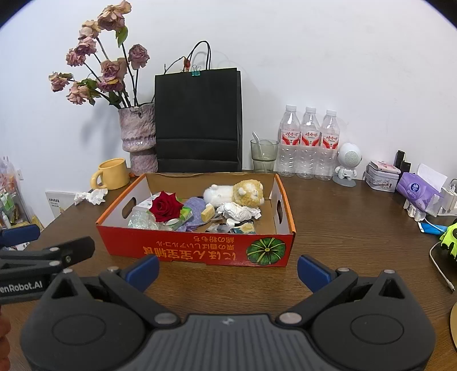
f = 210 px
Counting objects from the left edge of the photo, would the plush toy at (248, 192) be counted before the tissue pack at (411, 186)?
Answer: yes
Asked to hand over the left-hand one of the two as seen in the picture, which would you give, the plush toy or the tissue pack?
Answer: the plush toy
